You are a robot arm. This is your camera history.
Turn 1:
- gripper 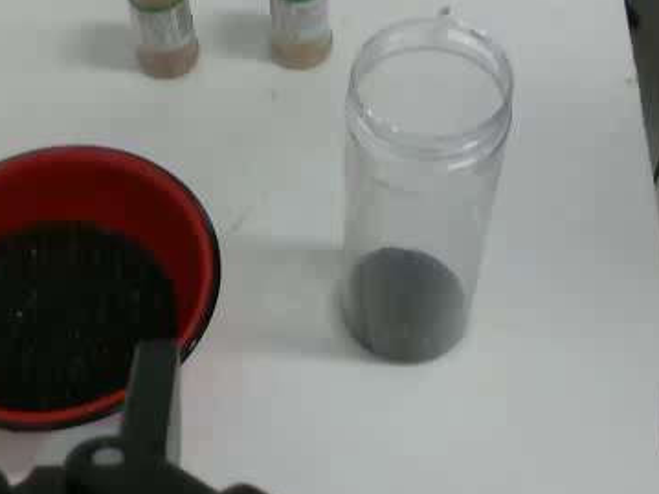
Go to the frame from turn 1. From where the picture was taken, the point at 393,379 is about 54.8 centimeters away.
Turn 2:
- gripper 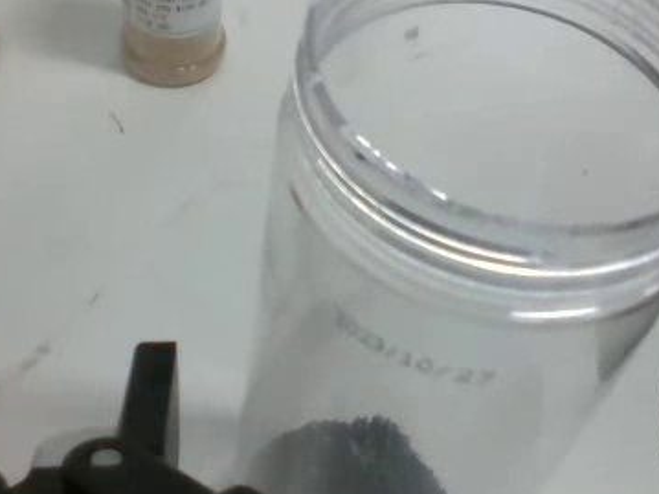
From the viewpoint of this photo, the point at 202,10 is 36.3 centimeters away.
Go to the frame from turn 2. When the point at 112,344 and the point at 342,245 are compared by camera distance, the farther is the point at 112,344.
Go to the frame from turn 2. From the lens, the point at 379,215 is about 14.6 centimeters away.
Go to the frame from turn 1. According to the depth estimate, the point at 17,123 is 63.9 centimeters from the camera.
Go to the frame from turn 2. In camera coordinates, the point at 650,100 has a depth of 16.5 centimeters.
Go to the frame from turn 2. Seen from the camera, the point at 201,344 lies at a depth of 32.4 centimeters.
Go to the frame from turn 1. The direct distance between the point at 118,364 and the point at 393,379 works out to 13.5 centimeters.
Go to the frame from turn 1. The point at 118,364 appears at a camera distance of 52.1 centimeters.
